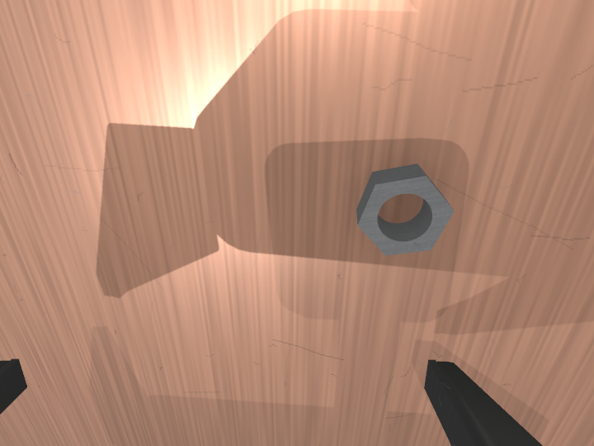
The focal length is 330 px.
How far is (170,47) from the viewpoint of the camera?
65 mm

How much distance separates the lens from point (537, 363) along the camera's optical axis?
0.09m

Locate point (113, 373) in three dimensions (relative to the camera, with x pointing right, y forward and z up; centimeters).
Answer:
(-6.3, 11.3, -5.2)

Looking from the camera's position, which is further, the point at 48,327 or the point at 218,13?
the point at 48,327

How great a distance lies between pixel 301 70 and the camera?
64 mm

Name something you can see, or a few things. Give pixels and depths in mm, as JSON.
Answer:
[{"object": "nut", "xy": [411, 230], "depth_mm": 71}]

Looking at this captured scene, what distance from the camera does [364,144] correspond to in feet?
0.23

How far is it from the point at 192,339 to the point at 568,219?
0.10 metres

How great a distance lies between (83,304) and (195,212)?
0.170ft

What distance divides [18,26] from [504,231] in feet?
0.36

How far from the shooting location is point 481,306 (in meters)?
0.08

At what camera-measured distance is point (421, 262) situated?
0.08 m

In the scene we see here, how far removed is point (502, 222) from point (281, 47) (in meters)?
0.06

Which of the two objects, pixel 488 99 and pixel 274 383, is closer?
pixel 488 99

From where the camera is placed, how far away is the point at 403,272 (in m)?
0.08

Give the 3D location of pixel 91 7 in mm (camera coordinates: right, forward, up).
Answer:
(-40, 64, 42)

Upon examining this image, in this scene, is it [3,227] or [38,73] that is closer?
[38,73]

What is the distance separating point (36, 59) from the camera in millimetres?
70
